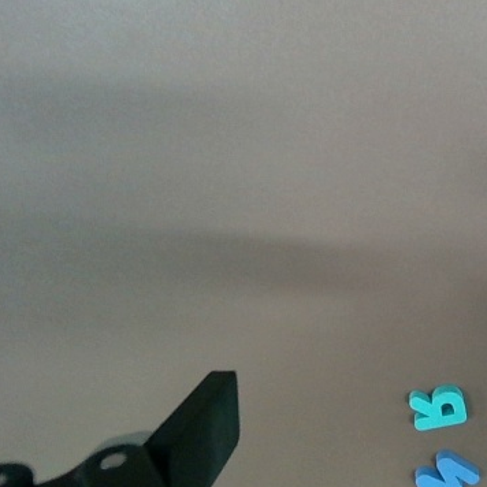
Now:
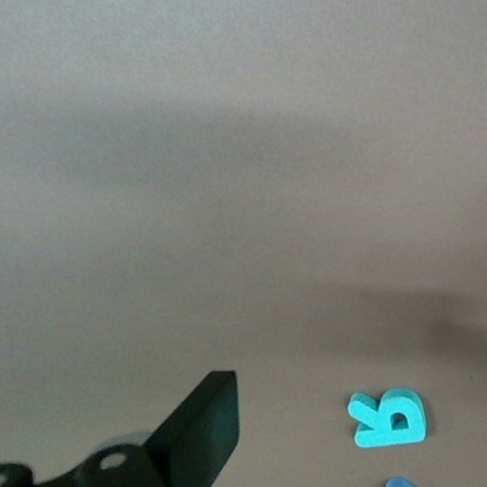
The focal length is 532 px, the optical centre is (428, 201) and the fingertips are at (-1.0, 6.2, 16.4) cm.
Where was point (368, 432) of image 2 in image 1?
[424, 419]
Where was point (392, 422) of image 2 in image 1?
[442, 410]
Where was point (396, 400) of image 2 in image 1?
[444, 394]
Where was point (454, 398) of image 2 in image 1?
out of view
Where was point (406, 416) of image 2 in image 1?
[453, 405]
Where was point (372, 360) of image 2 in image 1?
[425, 366]
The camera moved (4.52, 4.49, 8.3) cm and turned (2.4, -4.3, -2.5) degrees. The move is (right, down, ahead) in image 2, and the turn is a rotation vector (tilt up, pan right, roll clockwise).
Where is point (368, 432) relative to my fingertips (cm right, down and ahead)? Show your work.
Match in image 1: (424, 419)
Lens distortion: small
With the camera's turn undone = (424, 419) rotated by (-2.4, 4.3, 2.5) degrees = (454, 446)
Shift in x = 454 - 368 = 86 px
Pixels from centre = 454 - 428 = 26 px
Depth = (focal length * move right - pixels from centre * move ahead) / shift = (532 * 4.52 - 26 * 8.3) / 86 = (2404.64 - 215.8) / 86 = 2188.84 / 86 = 25.5 cm
Right of the camera = (x - centre x) * depth / focal length = (368 - 428) * 25.5 / 532 = -2.9 cm
Down from the camera = (y - centre y) * depth / focal length = (432 - 201) * 25.5 / 532 = 11.1 cm
From the fingertips = (right, down, depth) - fingertips = (-2.9, 11.1, 25.5) - (-1.0, 6.2, 16.4) = (-1.9, 4.9, 9.1) cm
Is that point where the fingertips would close? no
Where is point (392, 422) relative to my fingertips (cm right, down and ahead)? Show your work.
Match in image 1: (442, 410)
Lens distortion: small
With the camera's turn undone = (442, 410) rotated by (-2.4, 4.3, 2.5) degrees = (473, 438)
Shift in x = 473 - 392 = 81 px
Pixels from centre = 473 - 428 = 45 px
Depth = (focal length * move right - pixels from centre * move ahead) / shift = (532 * 4.52 - 45 * 8.3) / 81 = (2404.64 - 373.5) / 81 = 2031.14 / 81 = 25.1 cm
Right of the camera = (x - centre x) * depth / focal length = (392 - 428) * 25.1 / 532 = -1.7 cm
Down from the camera = (y - centre y) * depth / focal length = (422 - 201) * 25.1 / 532 = 10.4 cm
From the fingertips = (right, down, depth) - fingertips = (-1.7, 10.4, 25.1) - (-1.0, 6.2, 16.4) = (-0.7, 4.2, 8.7) cm
Is that point where the fingertips would close? no
